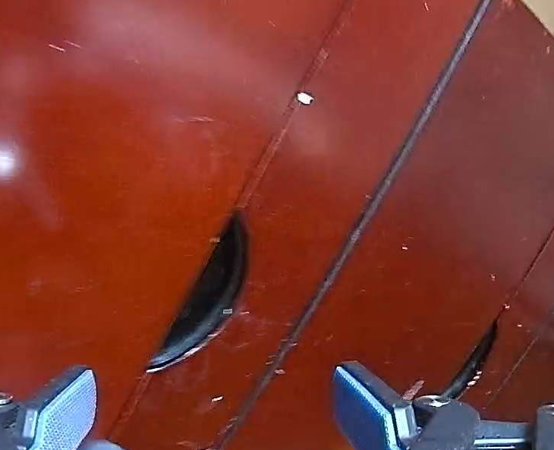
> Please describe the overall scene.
The photo shows a glossy red-brown surface, apparently the front of a cabinet, viewed at a tilt. Dark curved recesses are set into it, a dark seam runs diagonally across it, and its finish shows small chips and scratches. Parts of a gripper appear along the bottom edge.
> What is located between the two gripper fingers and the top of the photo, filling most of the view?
A glossy red-brown panelled surface lies beyond the gripper fingers and fills most of the view.
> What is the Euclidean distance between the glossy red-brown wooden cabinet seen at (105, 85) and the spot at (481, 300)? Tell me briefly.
About 21.4 centimetres apart.
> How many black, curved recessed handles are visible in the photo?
Two black, curved recessed handles are visible.
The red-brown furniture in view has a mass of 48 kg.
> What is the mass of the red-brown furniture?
48 kg
